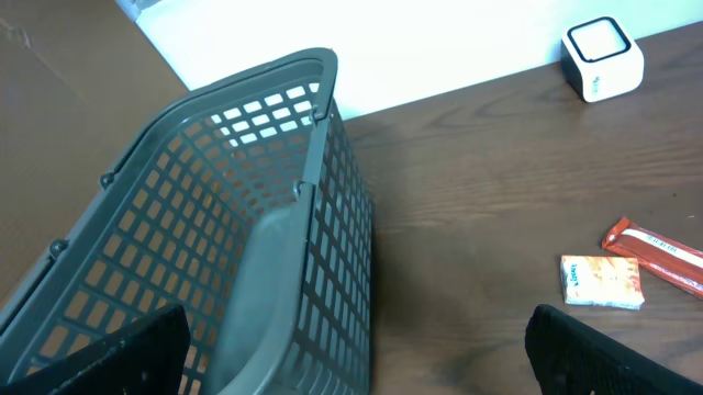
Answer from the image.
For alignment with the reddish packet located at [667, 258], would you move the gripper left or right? right
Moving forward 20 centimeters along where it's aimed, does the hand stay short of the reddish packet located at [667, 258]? yes
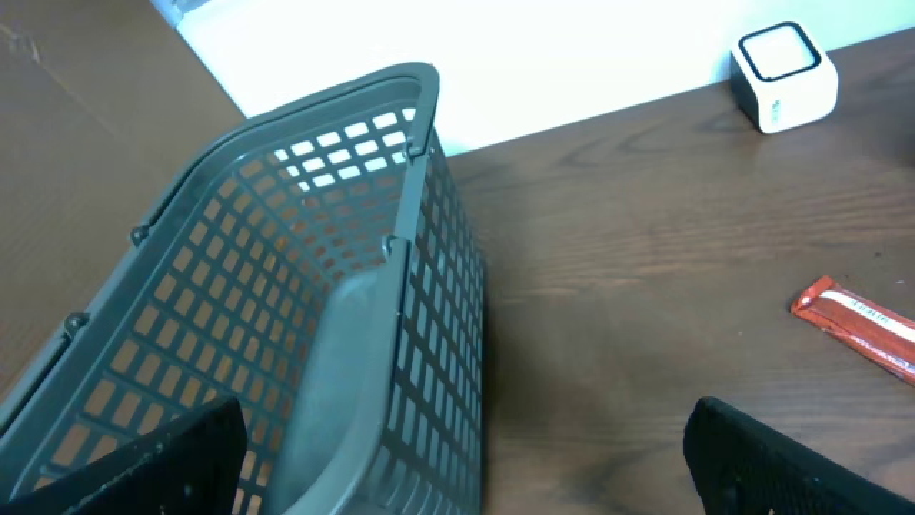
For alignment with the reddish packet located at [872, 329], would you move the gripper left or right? right
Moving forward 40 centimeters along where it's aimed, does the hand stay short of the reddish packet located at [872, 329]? no
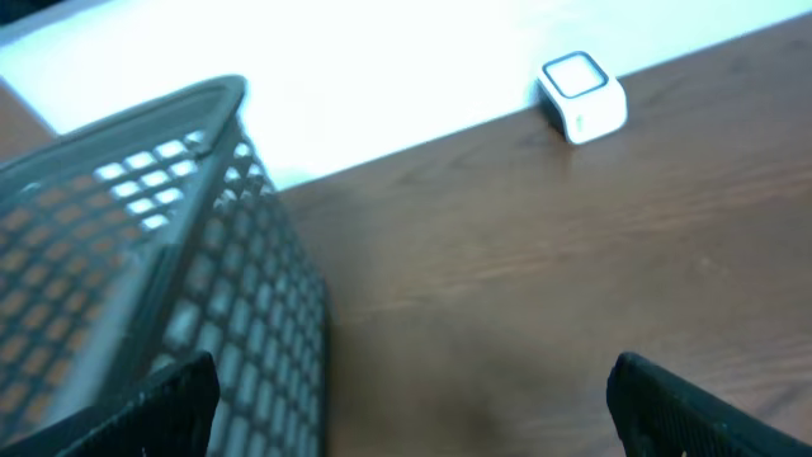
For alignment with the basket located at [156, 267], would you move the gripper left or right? left
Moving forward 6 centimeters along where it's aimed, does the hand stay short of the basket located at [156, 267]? yes
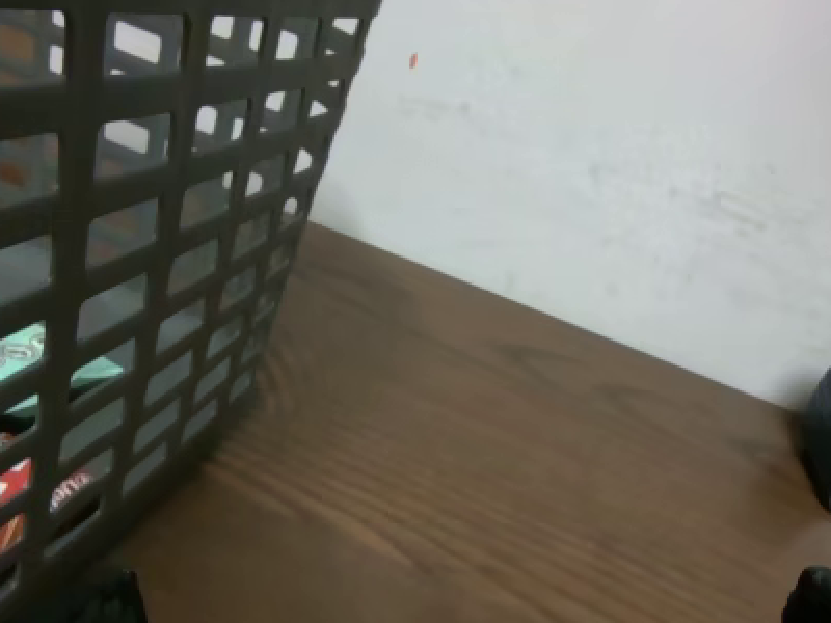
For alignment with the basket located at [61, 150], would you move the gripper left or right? left
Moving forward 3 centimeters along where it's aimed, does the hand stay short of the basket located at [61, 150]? yes
